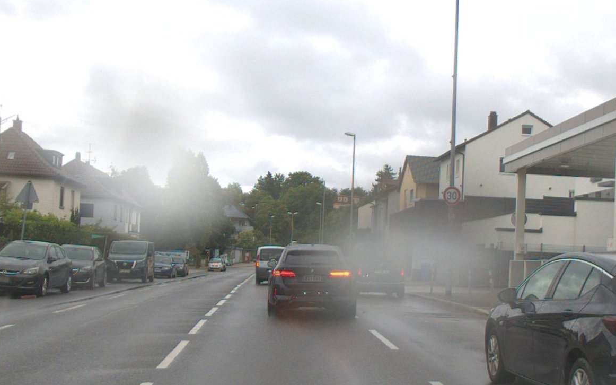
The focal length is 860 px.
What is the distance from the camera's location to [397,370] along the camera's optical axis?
1008cm

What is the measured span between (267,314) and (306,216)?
2.70m

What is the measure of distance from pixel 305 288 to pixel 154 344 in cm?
515

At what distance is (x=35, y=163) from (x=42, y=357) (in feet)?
181

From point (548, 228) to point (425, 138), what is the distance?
48.6 ft

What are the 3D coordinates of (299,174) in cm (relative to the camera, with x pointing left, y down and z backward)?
(16, -33, -1718)

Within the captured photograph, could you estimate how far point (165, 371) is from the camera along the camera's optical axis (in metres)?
9.63

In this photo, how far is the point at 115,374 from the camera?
9573 millimetres

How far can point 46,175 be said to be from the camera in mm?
61977

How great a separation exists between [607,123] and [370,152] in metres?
8.18

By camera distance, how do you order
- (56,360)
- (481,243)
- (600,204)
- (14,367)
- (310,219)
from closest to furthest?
(14,367)
(56,360)
(310,219)
(600,204)
(481,243)

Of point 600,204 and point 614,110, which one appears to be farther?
point 600,204

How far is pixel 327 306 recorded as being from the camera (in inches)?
675

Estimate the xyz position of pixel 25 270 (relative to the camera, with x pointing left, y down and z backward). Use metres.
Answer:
(7.86, 2.07, -23.63)

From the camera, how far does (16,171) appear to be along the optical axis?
62156mm

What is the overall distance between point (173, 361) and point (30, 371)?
1.77 m

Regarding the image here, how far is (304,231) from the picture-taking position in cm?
1724

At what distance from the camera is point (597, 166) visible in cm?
3159

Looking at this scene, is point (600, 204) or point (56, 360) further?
point (600, 204)

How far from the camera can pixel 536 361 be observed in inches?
324

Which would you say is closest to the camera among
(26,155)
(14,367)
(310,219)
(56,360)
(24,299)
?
(14,367)

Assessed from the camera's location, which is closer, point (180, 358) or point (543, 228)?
point (180, 358)

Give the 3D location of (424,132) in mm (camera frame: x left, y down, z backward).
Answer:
(-3863, -1877, -28480)
